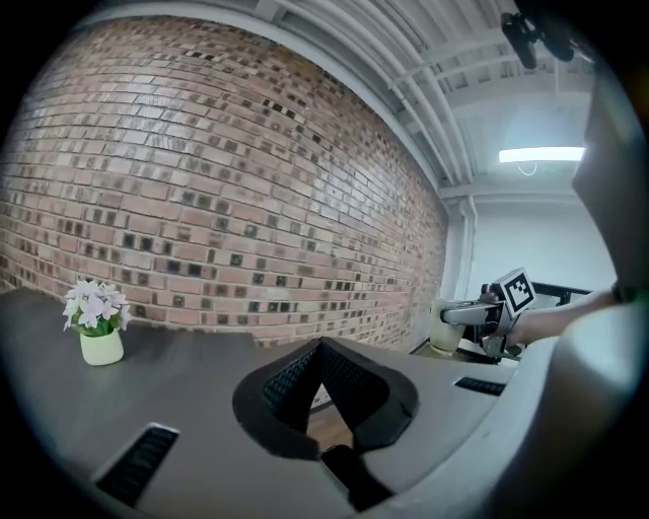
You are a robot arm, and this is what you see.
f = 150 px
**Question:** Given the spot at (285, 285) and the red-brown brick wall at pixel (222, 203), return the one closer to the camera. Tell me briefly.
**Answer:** the red-brown brick wall at pixel (222, 203)

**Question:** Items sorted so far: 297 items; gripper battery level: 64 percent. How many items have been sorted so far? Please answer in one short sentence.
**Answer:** A total of 297 items have been sorted so far.

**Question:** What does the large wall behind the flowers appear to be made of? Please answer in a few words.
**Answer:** Reddish-brown bricks

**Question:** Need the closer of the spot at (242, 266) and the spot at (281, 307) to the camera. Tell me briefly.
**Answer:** Closer: the spot at (242, 266)

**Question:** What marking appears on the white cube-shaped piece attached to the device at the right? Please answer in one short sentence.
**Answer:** It bears a black and white square marker pattern.

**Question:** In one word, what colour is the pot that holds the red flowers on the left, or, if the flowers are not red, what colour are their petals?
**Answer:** White

